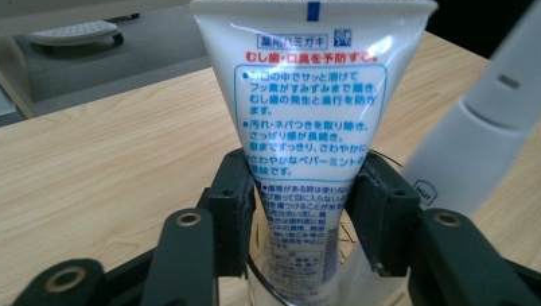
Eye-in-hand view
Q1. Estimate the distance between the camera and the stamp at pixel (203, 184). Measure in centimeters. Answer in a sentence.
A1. There isn't a stamp in this view.

